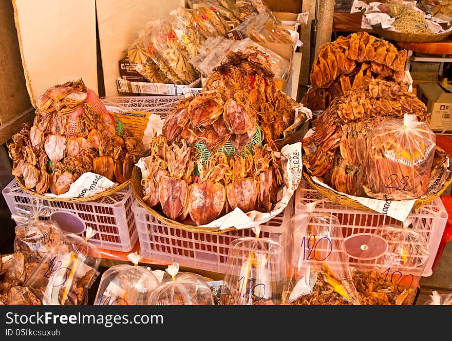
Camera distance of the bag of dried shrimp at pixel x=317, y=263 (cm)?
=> 167.9 cm.
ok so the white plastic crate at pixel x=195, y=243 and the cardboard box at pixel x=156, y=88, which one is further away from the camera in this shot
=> The cardboard box.
